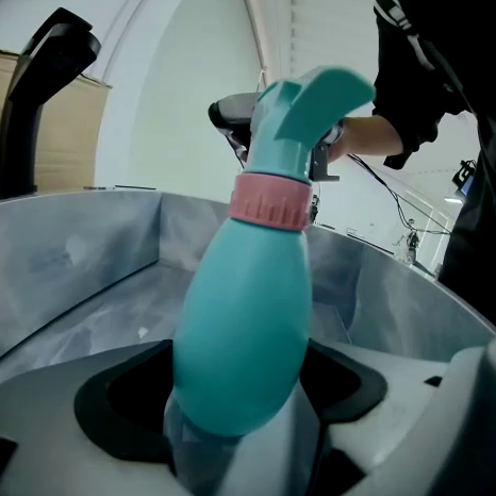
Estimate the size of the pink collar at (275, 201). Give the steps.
True size ≈ 2.9 cm
Opposite edges: (232, 194), (309, 207)
Size in pixels = √((309 - 232)² + (207 - 194)²) = 78 px
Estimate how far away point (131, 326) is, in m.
0.156
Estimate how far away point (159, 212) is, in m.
0.264
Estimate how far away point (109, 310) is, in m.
0.164
